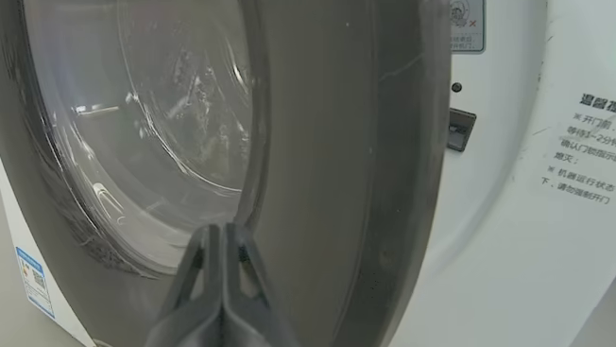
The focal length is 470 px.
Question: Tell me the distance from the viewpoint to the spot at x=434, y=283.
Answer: 29.3cm

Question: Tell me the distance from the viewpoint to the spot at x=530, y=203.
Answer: 24.4cm

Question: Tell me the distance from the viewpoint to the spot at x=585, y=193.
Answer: 22.4cm

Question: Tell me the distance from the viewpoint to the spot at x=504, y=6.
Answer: 22.2cm

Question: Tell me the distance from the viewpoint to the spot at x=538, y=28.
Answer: 21.8cm

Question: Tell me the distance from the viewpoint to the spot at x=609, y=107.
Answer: 20.8cm

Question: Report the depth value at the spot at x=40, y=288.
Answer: 58.1cm

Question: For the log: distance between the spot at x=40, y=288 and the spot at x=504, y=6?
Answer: 62.3cm

